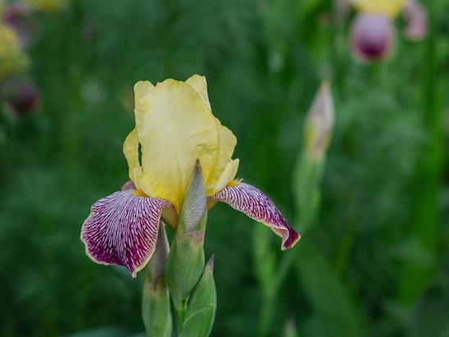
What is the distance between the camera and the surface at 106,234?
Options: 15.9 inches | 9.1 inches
15.9 inches
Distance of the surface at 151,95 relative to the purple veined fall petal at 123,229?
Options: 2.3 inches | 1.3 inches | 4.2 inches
2.3 inches
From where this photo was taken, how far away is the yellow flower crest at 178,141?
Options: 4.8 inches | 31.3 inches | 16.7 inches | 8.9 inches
16.7 inches
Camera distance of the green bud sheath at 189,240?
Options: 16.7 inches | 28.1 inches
16.7 inches
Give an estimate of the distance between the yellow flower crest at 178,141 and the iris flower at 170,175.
0.6 inches
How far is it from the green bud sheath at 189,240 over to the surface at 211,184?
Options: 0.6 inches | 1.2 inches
1.2 inches
